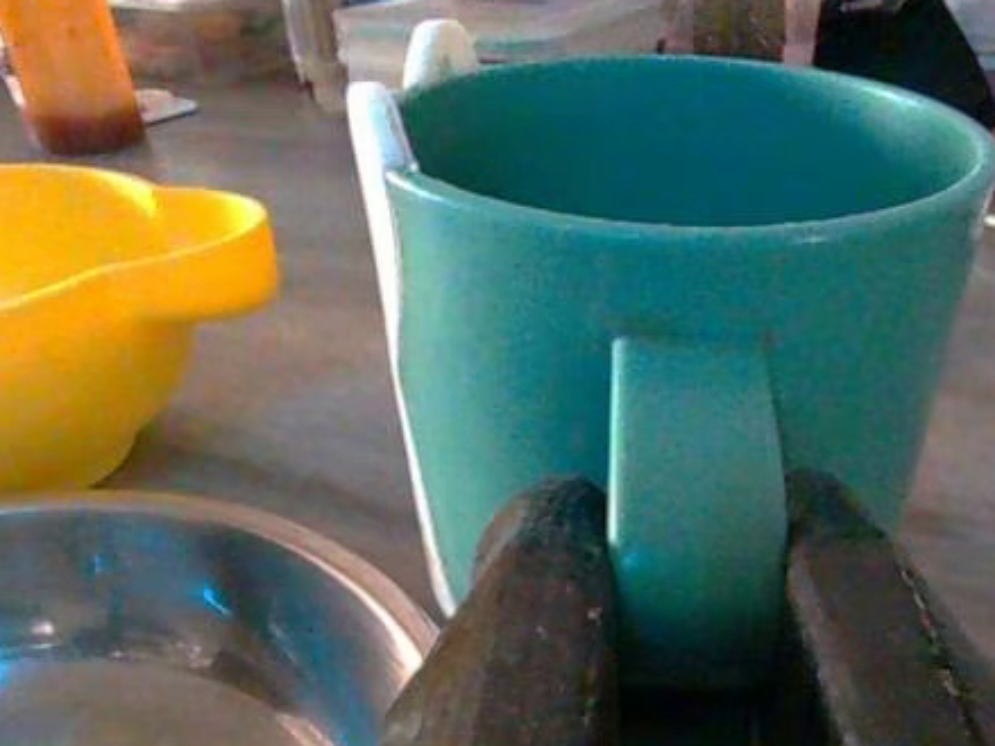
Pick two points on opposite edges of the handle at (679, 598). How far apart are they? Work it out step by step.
True size ≈ 1.3 cm
Endpoints: (622, 598), (780, 598)
Size in the image = 780 - 622 = 158 px
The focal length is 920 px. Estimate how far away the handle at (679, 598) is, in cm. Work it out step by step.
Distance = focal length × true size / size in the image = 920 × 1.3 / 158 = 7.6 cm
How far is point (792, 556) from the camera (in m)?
0.074
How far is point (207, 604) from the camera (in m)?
0.159
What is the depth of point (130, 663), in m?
0.157
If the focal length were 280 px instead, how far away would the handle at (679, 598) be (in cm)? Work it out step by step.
Distance = focal length × true size / size in the image = 280 × 1.3 / 158 = 2.3 cm
